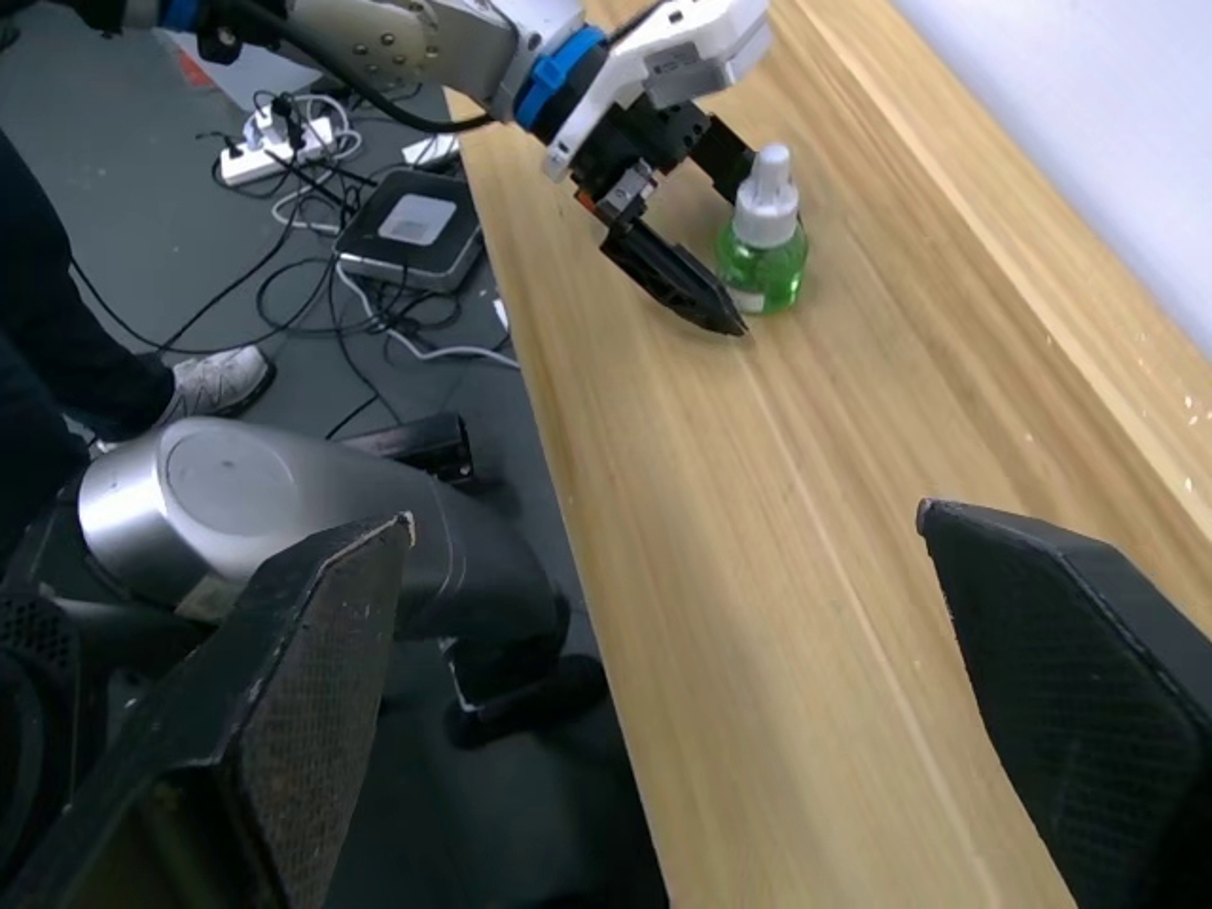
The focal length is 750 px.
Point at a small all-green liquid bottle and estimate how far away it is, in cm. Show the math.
Location: (764, 245)
Edge pixels: (754, 161), (767, 310)
Size in the image = √((767 − 754)² + (310 − 161)²) = 150 px
Real size ≈ 6.6 cm
Depth = focal length × real size ÷ size in the image = 750 × 6.6 ÷ 150 = 33.0 cm
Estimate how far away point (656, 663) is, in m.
0.268
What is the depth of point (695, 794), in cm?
24.7
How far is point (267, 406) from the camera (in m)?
1.159
